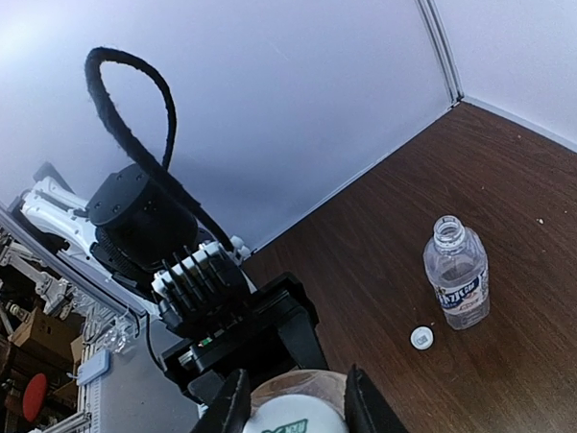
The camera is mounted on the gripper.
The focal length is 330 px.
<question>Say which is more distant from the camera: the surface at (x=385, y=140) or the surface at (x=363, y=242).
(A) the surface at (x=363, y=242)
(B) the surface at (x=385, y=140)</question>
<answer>(B)</answer>
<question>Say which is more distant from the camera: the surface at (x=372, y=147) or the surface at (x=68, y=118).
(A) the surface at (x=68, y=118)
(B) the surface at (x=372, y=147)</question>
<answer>(B)</answer>
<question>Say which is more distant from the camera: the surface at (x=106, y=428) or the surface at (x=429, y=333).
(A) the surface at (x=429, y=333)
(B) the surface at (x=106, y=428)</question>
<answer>(B)</answer>
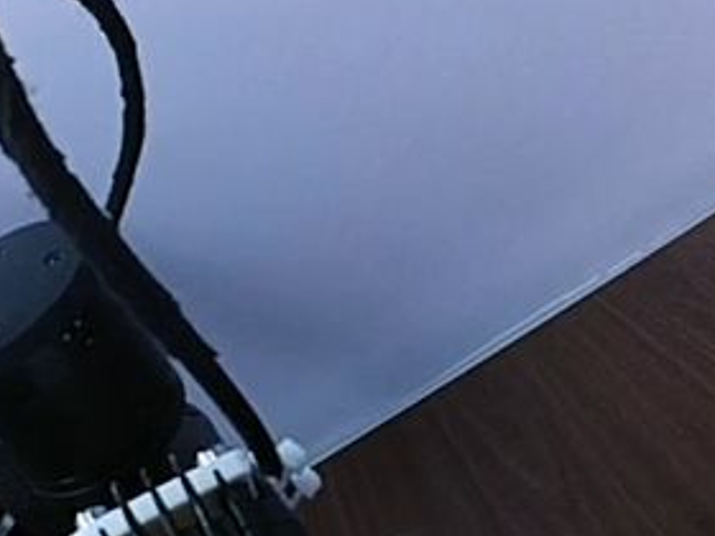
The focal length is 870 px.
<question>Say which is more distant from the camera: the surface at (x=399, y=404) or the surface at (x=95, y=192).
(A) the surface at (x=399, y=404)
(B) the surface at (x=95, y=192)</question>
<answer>(A)</answer>
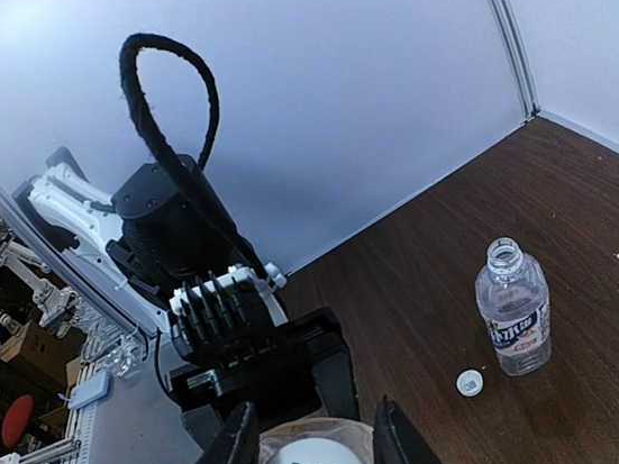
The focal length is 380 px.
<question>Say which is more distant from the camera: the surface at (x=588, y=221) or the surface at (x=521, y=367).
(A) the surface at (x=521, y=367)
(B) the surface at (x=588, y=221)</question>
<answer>(B)</answer>
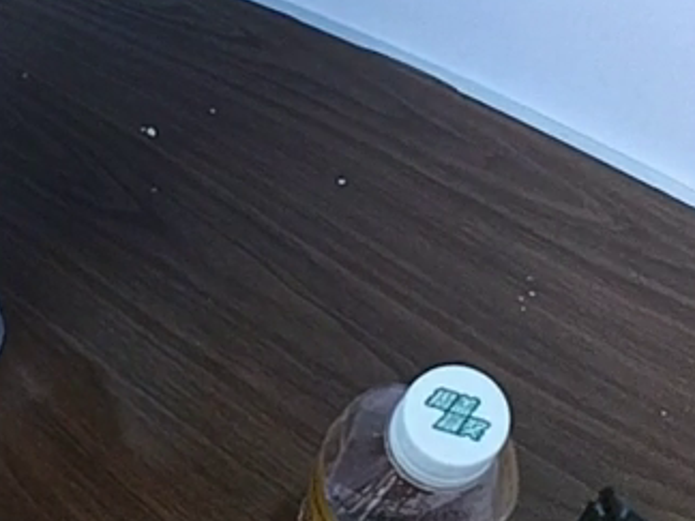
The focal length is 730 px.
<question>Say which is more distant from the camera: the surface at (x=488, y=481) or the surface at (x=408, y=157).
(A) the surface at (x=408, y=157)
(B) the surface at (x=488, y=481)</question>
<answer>(A)</answer>
